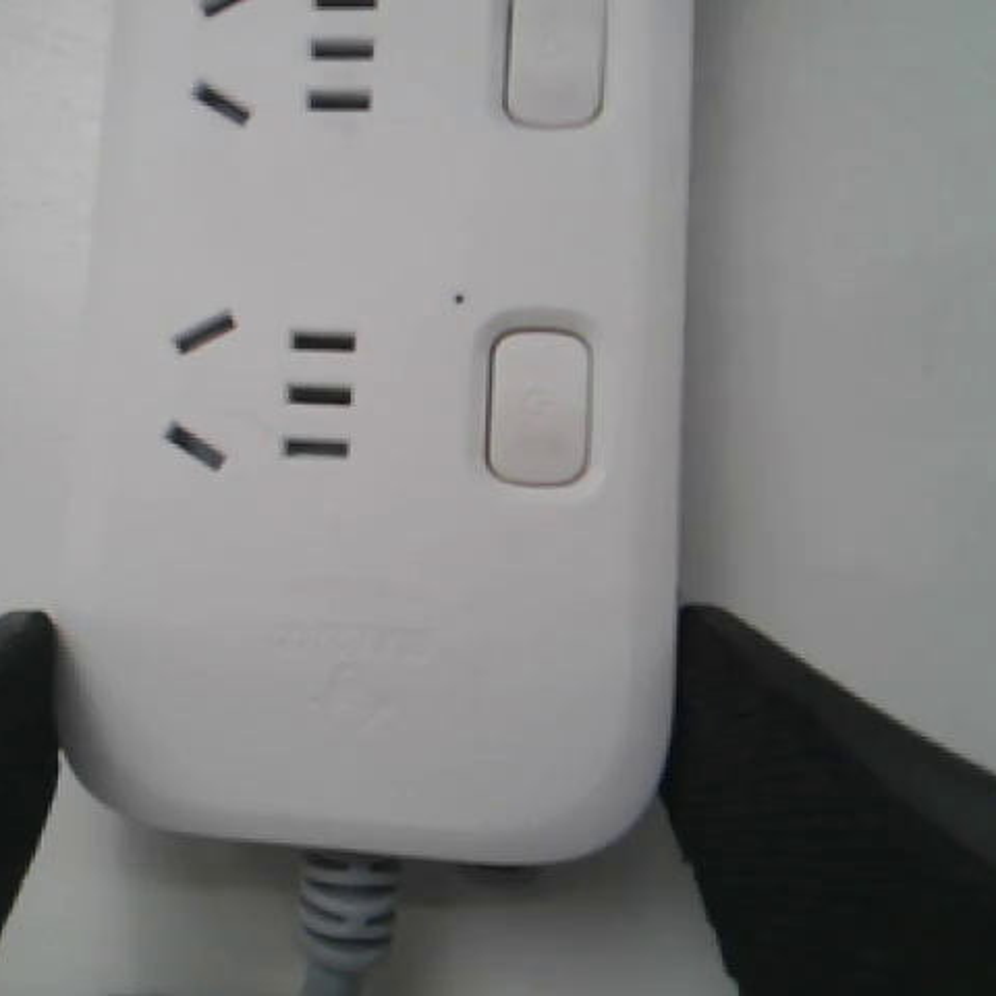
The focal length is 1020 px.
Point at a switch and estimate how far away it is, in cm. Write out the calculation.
Pixel: (557, 36)
Opposite edges: (510, 62), (605, 65)
Size in pixels = sqrt((605 - 510)**2 + (65 - 62)**2) = 95 px
True size ~ 1.1 cm
Depth = focal length * true size / size in pixels = 1020 * 1.1 / 95 = 11.8 cm
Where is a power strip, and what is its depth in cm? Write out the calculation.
Pixel: (368, 602)
Opposite edges: (83, 416), (676, 434)
Size in pixels = sqrt((676 - 83)**2 + (434 - 416)**2) = 593 px
True size ~ 6.8 cm
Depth = focal length * true size / size in pixels = 1020 * 6.8 / 593 = 11.7 cm
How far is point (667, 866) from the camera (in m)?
0.10
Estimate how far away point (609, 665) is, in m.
0.11
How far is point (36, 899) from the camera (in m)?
0.10
